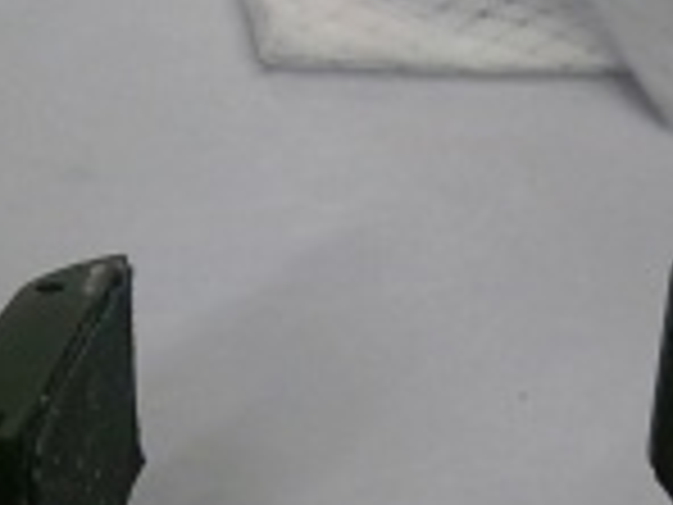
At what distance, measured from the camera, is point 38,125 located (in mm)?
163

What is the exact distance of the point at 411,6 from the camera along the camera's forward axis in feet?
0.651

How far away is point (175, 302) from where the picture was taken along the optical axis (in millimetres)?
152

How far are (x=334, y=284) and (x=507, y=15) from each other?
0.250 feet

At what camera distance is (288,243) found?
16.3 centimetres

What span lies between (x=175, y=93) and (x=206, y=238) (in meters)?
0.030

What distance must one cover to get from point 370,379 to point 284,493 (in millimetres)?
24

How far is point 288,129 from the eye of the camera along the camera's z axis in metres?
0.176

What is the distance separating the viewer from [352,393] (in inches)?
6.00

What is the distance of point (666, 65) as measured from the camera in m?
0.207

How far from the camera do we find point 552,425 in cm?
15.9

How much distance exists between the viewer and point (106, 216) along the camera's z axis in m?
0.157

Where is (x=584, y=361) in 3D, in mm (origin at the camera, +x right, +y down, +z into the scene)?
(42, 19, 168)

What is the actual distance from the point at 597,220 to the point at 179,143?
0.078 metres

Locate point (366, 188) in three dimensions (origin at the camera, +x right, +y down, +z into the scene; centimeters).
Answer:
(0.5, -1.1, 17.4)

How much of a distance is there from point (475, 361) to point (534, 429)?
0.047 ft

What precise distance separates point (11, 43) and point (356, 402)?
3.37 inches

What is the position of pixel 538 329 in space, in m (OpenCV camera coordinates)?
(0.034, 0.013, 0.169)
